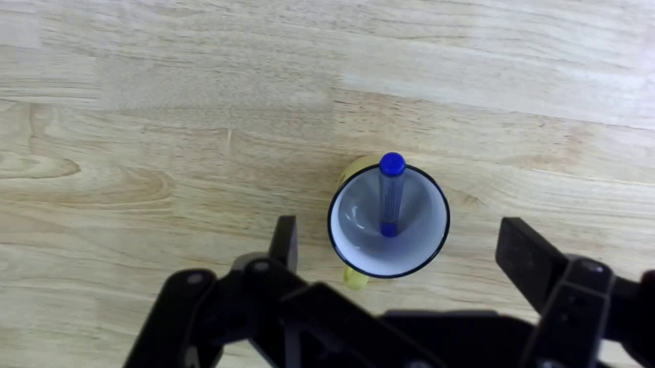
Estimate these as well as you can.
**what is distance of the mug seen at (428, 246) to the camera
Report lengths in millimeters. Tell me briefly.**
The camera is separated from the mug seen at (428, 246) by 317 millimeters.

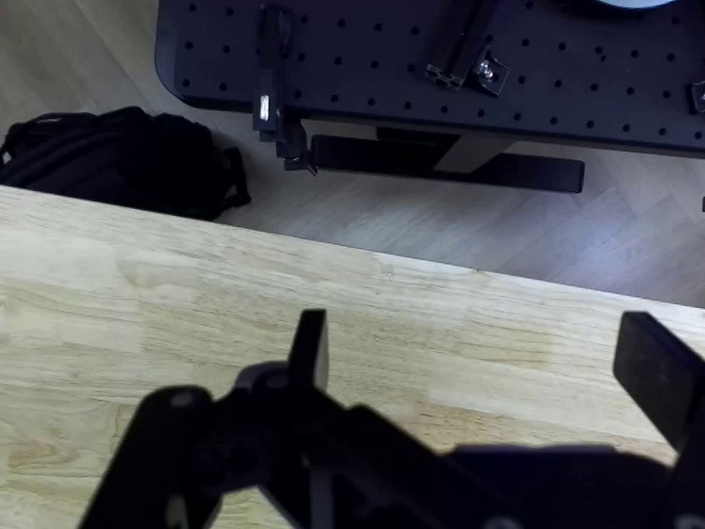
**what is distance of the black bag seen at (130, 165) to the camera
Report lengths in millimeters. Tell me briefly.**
The camera is separated from the black bag seen at (130, 165) by 857 millimeters.

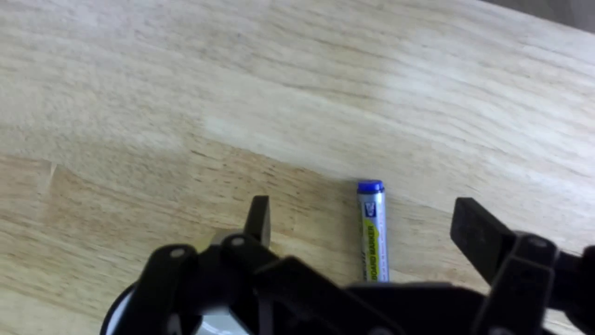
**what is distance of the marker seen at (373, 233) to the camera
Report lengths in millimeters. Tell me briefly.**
The camera is separated from the marker seen at (373, 233) by 238 millimeters.

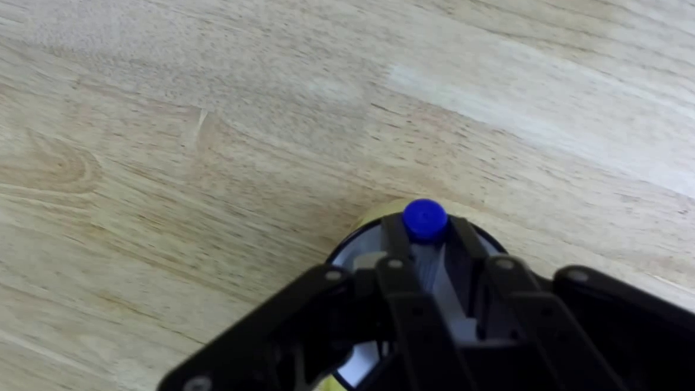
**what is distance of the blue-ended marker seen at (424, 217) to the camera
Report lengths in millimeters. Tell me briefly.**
The camera is separated from the blue-ended marker seen at (424, 217) by 165 millimeters.

